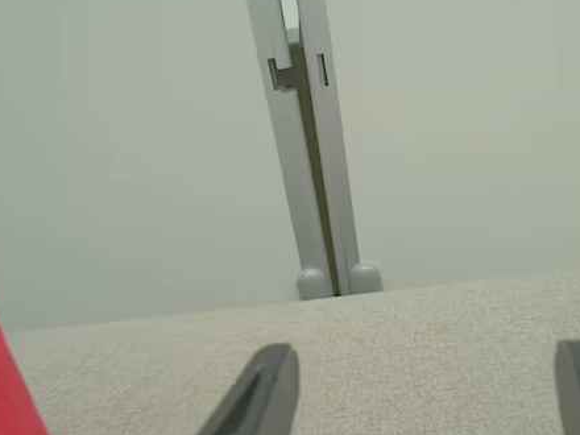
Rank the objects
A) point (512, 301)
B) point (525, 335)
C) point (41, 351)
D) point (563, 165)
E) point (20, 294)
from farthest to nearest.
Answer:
point (20, 294), point (563, 165), point (41, 351), point (512, 301), point (525, 335)

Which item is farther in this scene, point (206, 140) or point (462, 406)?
point (206, 140)

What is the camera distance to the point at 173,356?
431mm

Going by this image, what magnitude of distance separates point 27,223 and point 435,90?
535mm

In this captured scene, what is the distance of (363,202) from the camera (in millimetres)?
827

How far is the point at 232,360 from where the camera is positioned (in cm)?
41.2

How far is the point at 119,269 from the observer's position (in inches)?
35.45

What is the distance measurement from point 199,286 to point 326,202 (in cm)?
20.4

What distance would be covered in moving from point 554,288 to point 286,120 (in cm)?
44.9

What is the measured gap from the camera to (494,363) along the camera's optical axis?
1.161ft

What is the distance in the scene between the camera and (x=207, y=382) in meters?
0.385

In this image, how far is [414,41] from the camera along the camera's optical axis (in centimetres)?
75.9

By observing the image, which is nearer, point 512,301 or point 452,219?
point 512,301

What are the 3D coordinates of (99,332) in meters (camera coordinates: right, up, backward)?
(-0.135, -0.085, -0.496)

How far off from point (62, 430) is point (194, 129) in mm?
512

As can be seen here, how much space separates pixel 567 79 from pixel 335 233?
1.100 ft

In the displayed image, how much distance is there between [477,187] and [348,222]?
0.550ft

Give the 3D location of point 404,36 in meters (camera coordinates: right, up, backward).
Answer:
(0.131, 0.202, -0.759)

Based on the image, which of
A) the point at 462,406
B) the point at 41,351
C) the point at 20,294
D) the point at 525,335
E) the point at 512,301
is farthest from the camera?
the point at 20,294

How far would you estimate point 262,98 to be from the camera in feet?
2.650

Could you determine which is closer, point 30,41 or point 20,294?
point 30,41

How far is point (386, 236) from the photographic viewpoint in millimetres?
836

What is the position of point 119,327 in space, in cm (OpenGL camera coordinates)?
(-12.3, -8.3, -50.3)
